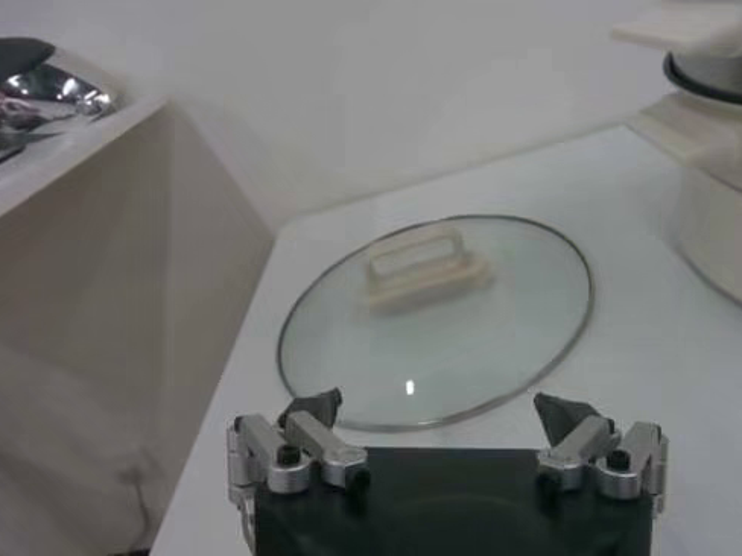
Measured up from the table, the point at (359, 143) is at 0.069 m.
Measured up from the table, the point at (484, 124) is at 0.046 m.
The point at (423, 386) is 0.000 m above the table.
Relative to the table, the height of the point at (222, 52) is 0.217 m.
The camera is 0.278 m above the table.
